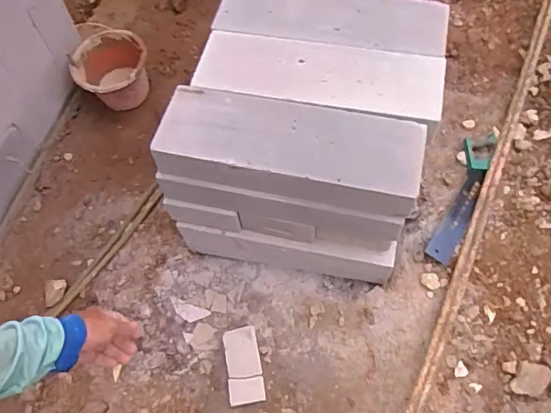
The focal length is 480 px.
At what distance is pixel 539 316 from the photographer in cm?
126.0

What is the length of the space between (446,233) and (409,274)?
0.17m

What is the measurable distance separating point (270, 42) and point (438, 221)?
721mm

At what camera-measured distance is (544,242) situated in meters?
1.35

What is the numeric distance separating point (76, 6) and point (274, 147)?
5.725ft

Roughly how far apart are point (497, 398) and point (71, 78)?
5.548 feet

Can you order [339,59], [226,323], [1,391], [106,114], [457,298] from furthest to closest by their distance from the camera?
[106,114] > [226,323] > [457,298] > [339,59] > [1,391]

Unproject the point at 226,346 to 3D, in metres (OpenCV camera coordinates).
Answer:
(-0.142, 0.406, 1.400)

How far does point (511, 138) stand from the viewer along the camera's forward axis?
1566mm

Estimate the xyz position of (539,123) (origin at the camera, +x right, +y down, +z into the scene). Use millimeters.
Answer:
(894, -280, 1636)

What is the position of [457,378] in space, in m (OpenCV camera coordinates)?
(0.474, 0.449, 1.260)

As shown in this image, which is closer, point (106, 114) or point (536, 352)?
point (536, 352)

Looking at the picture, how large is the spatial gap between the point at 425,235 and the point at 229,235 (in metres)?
0.58

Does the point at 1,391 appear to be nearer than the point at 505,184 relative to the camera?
Yes

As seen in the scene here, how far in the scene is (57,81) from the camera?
5.547ft

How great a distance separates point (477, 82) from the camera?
176.5cm

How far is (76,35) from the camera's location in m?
1.77

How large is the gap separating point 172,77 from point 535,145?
139.5cm

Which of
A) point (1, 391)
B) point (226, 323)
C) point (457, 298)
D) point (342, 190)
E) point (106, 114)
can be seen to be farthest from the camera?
point (106, 114)

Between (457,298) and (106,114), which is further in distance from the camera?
(106,114)

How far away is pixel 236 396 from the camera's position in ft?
4.42

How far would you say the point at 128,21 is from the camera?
86.46 inches

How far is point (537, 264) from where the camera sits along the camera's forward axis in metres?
1.32
